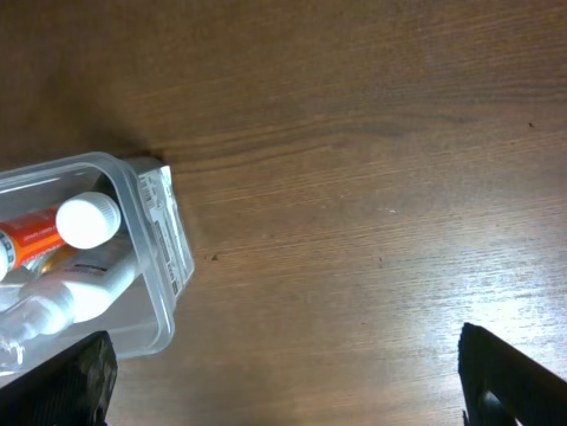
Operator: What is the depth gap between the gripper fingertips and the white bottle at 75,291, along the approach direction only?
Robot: 12.5 cm
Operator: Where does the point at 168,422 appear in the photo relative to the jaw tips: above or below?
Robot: below
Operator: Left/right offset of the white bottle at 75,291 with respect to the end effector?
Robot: left 12.5 cm
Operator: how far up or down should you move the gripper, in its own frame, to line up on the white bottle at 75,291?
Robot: down 7.5 cm
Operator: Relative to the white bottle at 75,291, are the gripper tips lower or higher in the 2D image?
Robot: lower
